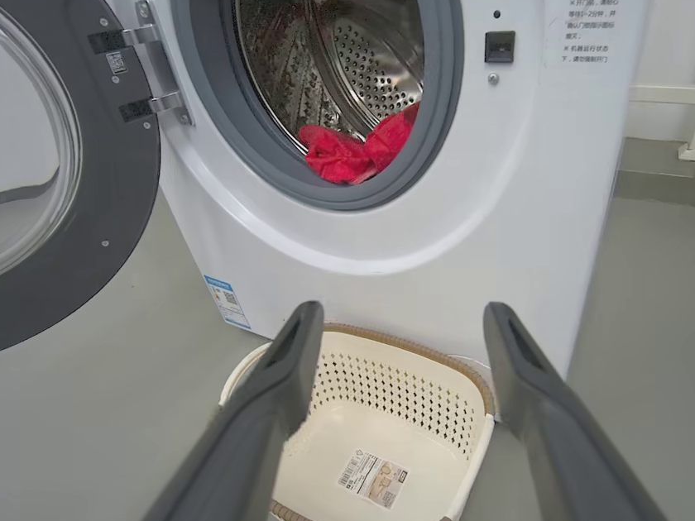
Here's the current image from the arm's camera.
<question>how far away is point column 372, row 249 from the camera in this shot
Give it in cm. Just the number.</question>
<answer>50.1</answer>
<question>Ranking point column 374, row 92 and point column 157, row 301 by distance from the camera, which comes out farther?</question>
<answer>point column 157, row 301</answer>
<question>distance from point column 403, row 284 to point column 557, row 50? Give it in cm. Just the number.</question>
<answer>28.0</answer>
